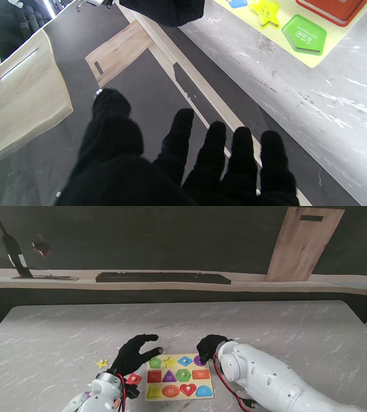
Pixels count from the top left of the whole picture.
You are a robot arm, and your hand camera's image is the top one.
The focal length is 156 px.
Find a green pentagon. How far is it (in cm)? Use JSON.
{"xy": [305, 35], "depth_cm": 16.2}
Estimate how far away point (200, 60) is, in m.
0.582
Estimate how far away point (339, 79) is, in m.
0.169
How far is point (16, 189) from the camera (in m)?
0.577
